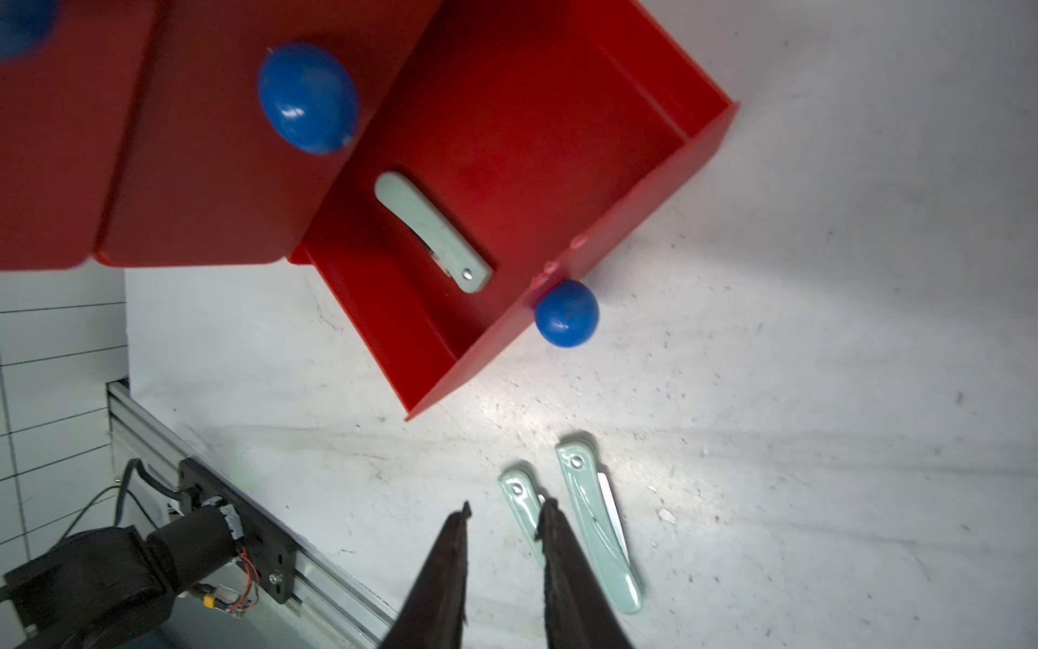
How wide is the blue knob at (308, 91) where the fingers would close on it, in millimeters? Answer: 29 mm
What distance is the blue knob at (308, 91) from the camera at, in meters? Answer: 0.113 m
